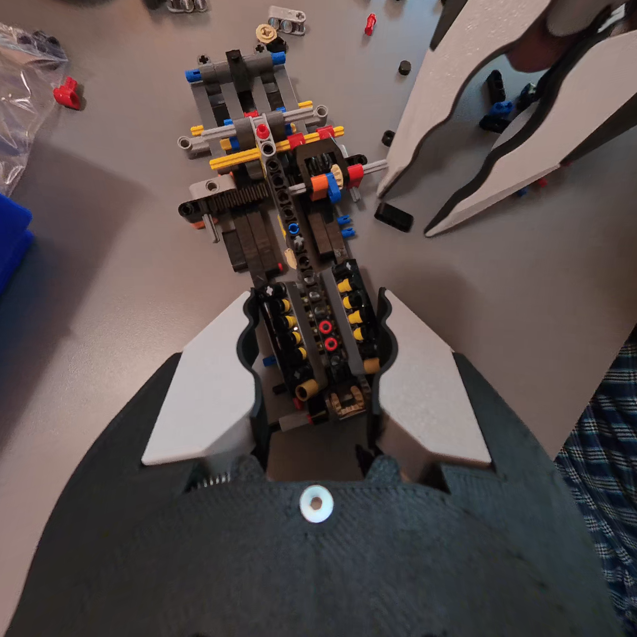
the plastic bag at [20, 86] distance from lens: 142 mm.
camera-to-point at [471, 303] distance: 170 mm.
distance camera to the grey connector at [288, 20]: 164 mm.
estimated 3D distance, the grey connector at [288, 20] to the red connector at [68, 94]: 133 mm.
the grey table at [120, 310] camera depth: 144 mm.
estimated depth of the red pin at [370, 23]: 172 mm.
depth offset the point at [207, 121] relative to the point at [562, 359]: -24 mm.
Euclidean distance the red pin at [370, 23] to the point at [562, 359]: 250 mm.
